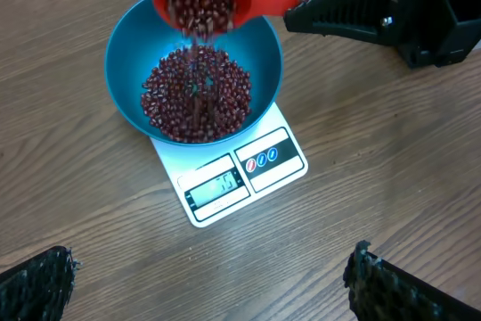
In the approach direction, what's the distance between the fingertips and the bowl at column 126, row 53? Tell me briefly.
About 0.245 m, forward only.
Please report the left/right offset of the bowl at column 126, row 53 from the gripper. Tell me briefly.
Looks like 0.091 m to the left.
